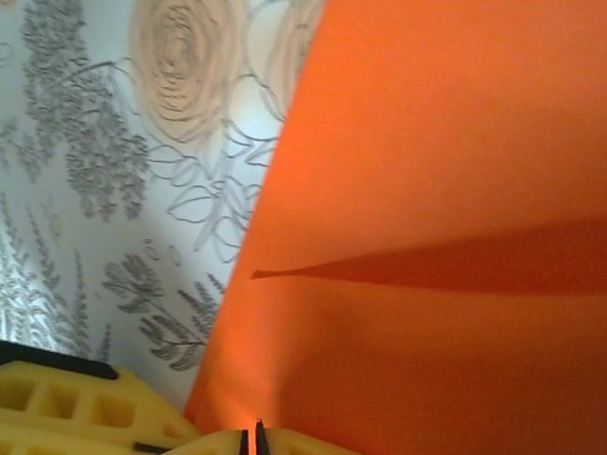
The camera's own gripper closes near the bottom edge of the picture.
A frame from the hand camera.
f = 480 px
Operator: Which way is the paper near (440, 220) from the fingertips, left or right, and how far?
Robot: 1.0 inches to the right
